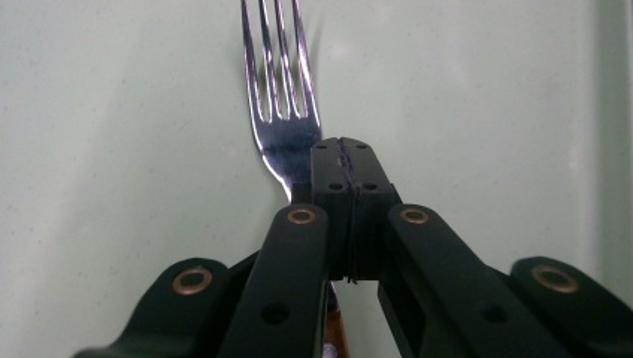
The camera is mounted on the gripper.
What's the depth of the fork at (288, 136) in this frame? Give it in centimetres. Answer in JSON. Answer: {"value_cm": 10.6}
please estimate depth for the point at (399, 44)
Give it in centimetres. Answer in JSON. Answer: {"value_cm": 13.0}
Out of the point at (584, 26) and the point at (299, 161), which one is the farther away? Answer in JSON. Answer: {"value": "point at (584, 26)"}
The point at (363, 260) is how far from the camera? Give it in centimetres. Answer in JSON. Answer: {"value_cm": 8.3}
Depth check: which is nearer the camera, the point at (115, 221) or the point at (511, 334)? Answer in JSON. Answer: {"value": "point at (511, 334)"}
